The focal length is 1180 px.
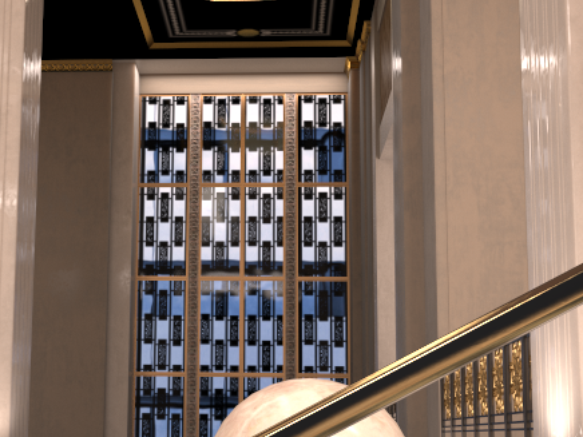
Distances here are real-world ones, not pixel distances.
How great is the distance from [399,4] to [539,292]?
7.90m

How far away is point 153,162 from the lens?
16.8 meters

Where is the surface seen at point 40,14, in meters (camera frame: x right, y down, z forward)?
(-2.16, -1.77, 10.06)

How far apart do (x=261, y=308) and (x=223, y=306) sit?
0.52m

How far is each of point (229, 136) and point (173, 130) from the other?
813 millimetres

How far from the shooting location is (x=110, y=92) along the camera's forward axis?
640 inches

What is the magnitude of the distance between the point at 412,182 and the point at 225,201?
303 inches

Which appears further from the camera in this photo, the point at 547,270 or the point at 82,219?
the point at 82,219

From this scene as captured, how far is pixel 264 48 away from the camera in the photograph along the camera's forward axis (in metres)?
16.2

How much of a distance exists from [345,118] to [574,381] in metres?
13.4

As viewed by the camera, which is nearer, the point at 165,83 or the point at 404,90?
the point at 404,90

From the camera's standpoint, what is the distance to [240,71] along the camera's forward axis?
1688 cm

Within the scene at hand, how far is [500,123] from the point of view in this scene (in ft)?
28.0

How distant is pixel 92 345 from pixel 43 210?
199 cm

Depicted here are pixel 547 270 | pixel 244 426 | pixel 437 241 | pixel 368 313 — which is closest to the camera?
pixel 244 426

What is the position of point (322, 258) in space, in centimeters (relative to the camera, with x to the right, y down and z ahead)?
(43, 56, 1652)

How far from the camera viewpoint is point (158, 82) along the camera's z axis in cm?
1692

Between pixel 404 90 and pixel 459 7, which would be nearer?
pixel 459 7

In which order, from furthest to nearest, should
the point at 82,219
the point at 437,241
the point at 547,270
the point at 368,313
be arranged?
the point at 82,219 → the point at 368,313 → the point at 437,241 → the point at 547,270

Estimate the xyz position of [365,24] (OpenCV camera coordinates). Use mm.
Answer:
(919, -2434, 14995)

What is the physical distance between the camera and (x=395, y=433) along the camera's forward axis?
2772 mm

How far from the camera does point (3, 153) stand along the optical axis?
9214mm

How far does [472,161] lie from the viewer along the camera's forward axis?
849cm
